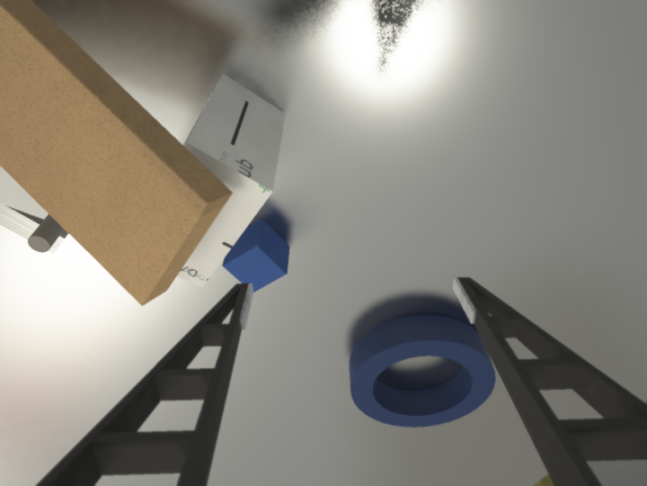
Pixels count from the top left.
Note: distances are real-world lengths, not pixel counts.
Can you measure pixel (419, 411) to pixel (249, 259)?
208 millimetres.
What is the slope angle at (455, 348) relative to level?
0°.
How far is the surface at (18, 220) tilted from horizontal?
0°.
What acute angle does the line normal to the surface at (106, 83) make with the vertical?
90°.
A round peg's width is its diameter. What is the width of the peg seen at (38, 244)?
11 millimetres.
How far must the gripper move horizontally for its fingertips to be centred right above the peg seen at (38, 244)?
157 millimetres.
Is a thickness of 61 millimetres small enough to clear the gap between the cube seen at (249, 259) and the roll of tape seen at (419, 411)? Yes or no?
Yes.
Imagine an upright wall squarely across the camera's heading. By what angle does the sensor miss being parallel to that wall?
52°.
